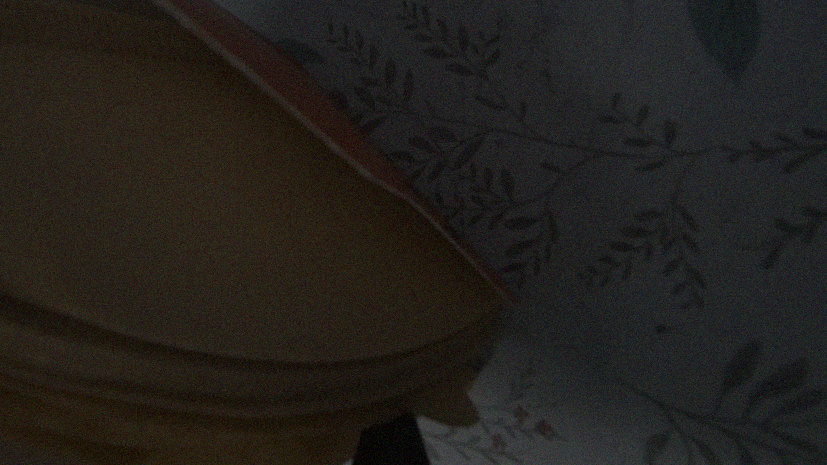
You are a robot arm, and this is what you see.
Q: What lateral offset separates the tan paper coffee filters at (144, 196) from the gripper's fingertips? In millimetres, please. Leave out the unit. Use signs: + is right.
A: -41
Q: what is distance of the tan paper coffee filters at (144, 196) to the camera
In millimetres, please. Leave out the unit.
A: 71
